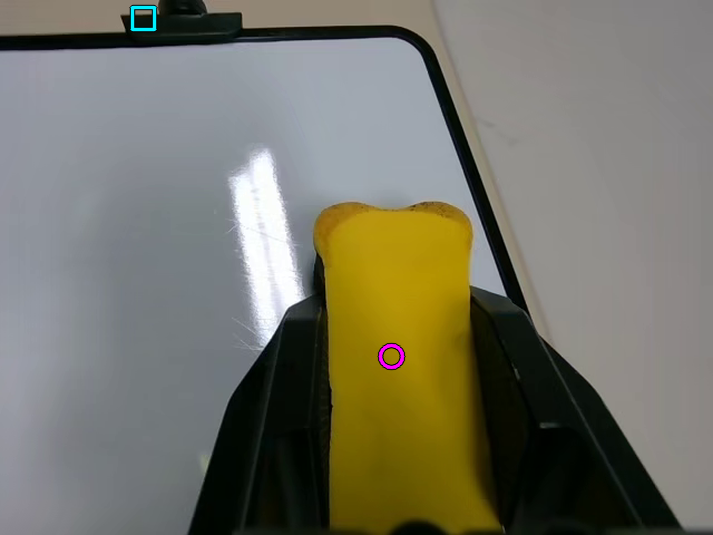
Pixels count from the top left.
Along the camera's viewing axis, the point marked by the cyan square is 119mm out.
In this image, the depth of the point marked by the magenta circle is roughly 80mm.
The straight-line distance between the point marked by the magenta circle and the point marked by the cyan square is 113mm.
